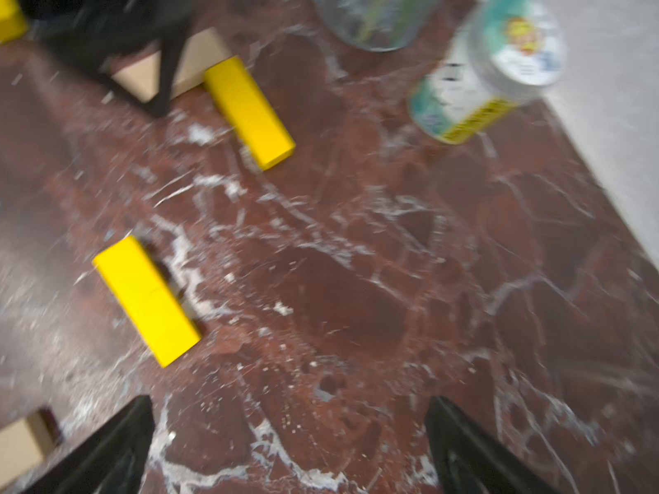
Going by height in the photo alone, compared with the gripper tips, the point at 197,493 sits lower.
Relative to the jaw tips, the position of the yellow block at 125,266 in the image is higher.
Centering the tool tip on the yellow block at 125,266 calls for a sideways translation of 4.8 inches to the left.
